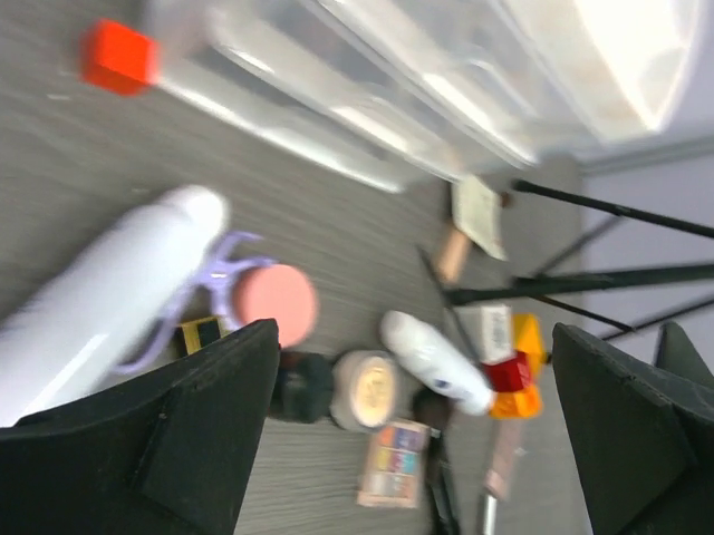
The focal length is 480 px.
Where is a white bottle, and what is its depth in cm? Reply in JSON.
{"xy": [41, 361], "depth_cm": 18.4}
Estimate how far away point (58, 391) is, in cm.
18.6
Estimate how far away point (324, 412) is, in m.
0.31
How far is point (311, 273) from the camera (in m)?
0.35
